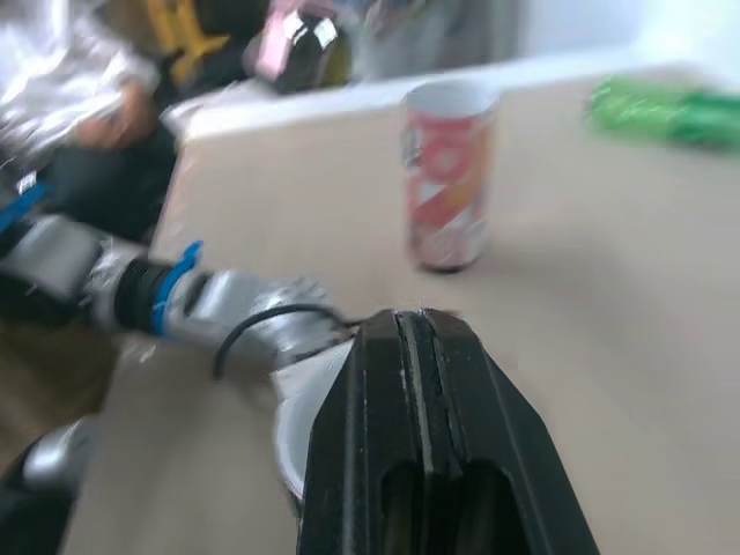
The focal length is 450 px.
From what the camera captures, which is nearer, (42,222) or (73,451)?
(42,222)

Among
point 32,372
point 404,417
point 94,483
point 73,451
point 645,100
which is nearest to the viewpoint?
point 404,417

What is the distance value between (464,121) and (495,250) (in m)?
0.14

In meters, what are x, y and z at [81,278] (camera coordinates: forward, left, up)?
(0.308, 0.196, 0.002)

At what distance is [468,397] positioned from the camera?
6.4 cm

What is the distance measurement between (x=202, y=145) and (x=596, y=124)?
20.46 inches

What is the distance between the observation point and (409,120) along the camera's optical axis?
12.50 inches

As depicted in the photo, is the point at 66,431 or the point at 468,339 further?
the point at 66,431

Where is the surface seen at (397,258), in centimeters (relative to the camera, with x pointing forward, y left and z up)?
(41.5, -2.4, 2.0)

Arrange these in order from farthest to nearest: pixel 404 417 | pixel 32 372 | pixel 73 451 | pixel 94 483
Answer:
1. pixel 32 372
2. pixel 73 451
3. pixel 94 483
4. pixel 404 417

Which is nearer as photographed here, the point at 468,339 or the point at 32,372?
the point at 468,339

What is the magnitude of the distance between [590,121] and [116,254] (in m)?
0.54

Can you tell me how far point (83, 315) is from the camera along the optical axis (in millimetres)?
312

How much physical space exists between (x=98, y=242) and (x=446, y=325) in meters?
0.33

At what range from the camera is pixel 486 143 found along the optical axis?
321 mm

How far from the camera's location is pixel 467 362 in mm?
70

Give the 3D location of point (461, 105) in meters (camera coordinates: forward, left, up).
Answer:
(0.316, -0.063, 0.121)

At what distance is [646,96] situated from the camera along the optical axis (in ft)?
1.69

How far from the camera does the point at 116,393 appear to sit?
13.53 inches

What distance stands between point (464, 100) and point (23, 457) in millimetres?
505

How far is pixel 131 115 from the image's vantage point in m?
0.94

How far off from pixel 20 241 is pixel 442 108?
11.81 inches

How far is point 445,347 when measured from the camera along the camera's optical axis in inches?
2.85
